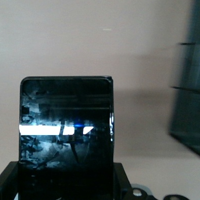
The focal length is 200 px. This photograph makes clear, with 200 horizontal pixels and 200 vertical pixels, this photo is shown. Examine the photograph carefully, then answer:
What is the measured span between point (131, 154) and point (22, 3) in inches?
14.70

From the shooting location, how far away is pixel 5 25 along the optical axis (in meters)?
0.340

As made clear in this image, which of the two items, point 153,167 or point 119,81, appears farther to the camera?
point 153,167

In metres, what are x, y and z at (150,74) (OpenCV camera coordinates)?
(0.102, -0.053, 0.411)

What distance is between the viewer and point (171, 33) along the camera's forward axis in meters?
0.403

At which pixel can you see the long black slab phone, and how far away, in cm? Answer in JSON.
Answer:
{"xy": [66, 140], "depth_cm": 15.0}

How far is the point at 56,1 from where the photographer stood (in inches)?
13.75

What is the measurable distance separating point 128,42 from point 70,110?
11.00 inches

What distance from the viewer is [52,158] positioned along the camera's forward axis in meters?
0.148

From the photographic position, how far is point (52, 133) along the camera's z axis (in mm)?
149

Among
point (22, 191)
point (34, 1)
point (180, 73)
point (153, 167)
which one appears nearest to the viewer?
point (22, 191)

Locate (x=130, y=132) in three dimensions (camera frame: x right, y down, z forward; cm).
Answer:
(6.5, 6.9, 42.7)

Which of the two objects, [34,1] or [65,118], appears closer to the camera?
[65,118]

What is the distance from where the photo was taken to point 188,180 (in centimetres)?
48.0

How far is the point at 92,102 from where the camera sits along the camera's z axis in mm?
150

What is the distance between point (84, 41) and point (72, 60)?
0.044m

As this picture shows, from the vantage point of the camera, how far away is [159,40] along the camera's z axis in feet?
1.314

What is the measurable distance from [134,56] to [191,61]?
104 mm
